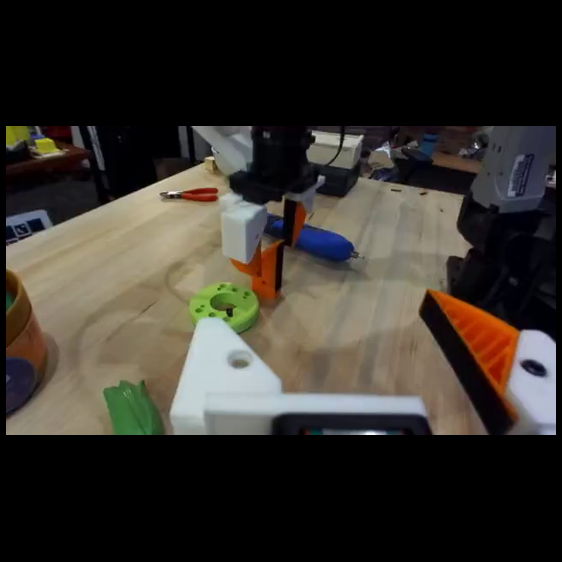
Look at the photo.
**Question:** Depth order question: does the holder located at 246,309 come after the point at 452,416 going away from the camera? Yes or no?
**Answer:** yes

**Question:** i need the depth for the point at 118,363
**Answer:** about 347 millimetres

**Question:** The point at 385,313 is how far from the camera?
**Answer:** about 438 millimetres

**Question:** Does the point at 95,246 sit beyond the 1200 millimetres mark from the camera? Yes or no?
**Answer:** no

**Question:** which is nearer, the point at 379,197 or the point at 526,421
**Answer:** the point at 526,421

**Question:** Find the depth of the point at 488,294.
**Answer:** about 419 millimetres

